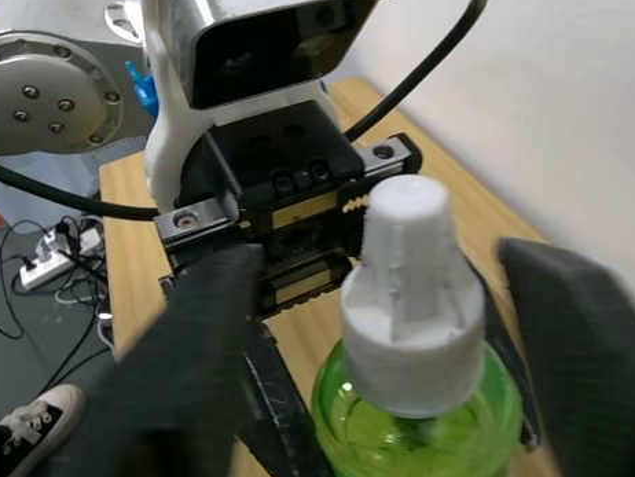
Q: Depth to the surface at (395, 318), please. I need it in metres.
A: roughly 0.091 metres
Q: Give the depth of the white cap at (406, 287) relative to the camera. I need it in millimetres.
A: roughly 87 millimetres
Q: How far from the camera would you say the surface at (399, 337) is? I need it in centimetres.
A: roughly 9.0 centimetres
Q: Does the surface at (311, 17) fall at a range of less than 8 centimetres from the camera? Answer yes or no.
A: no
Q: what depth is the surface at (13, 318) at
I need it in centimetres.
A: roughly 123.8 centimetres
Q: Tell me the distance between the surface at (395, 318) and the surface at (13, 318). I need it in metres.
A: roughly 1.358 metres
